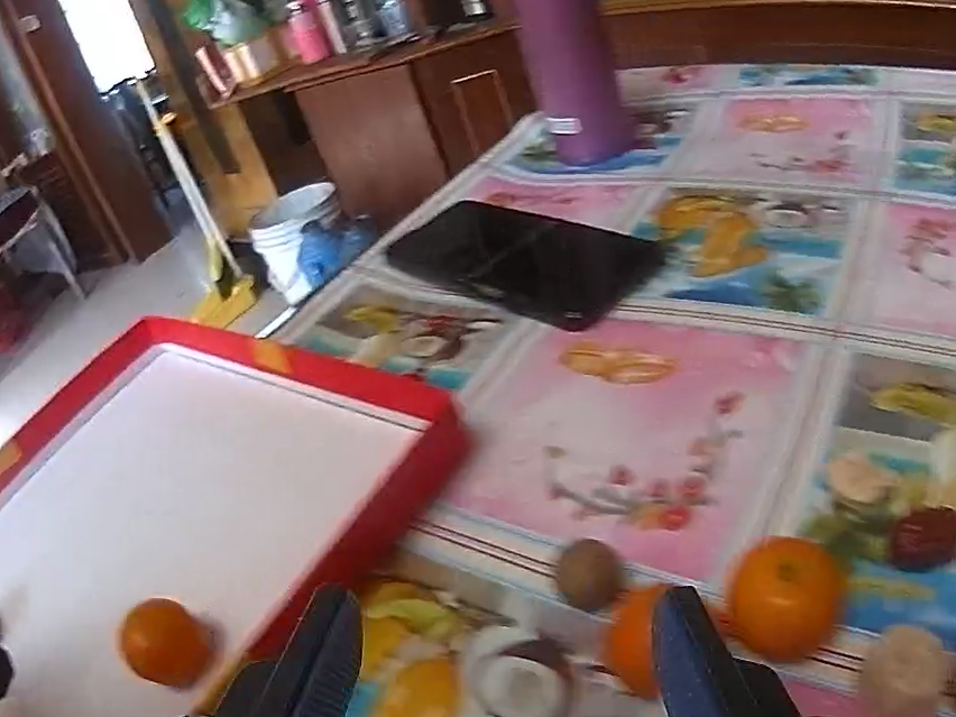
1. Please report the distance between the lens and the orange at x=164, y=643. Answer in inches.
8.5 in
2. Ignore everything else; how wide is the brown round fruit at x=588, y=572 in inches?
0.8 in
